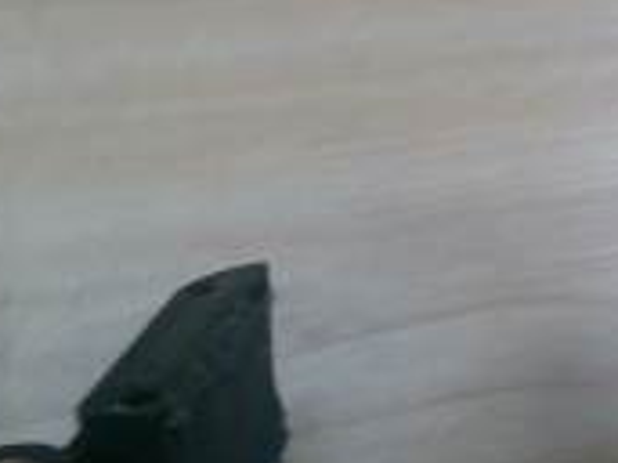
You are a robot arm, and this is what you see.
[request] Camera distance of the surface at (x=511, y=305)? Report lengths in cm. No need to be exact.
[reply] Its depth is about 12 centimetres.
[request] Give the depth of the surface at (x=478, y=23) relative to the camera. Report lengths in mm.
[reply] It's about 154 millimetres away.
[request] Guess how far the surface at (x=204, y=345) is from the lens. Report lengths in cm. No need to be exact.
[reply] The depth is 8 centimetres.
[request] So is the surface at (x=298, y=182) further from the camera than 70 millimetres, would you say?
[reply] yes
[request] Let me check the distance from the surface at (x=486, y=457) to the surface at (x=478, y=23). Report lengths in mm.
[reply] Looks like 86 millimetres.
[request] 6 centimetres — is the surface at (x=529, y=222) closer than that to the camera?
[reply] no
